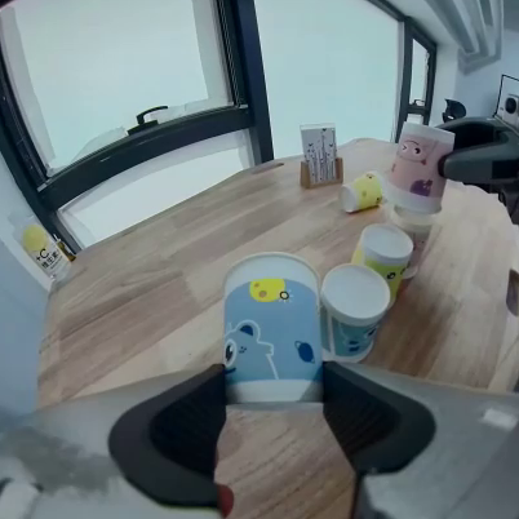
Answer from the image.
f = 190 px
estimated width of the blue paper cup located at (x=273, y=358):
5.0 cm
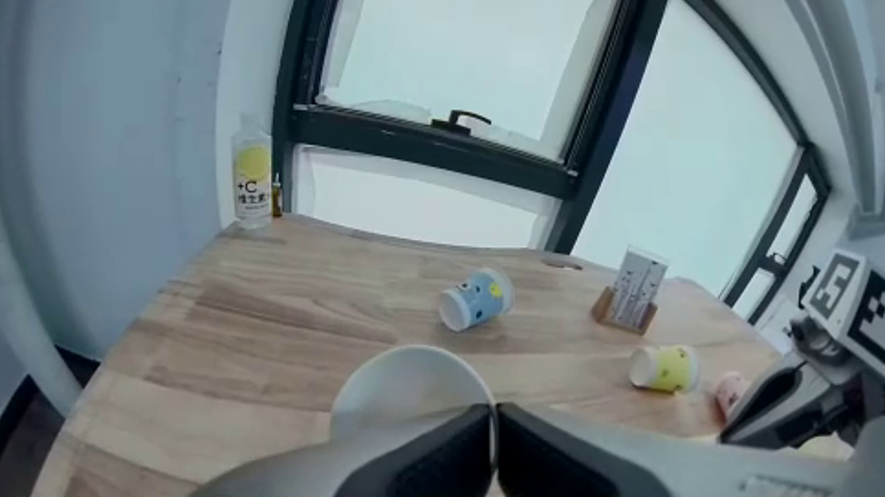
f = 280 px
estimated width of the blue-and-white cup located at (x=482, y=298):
5.8 cm
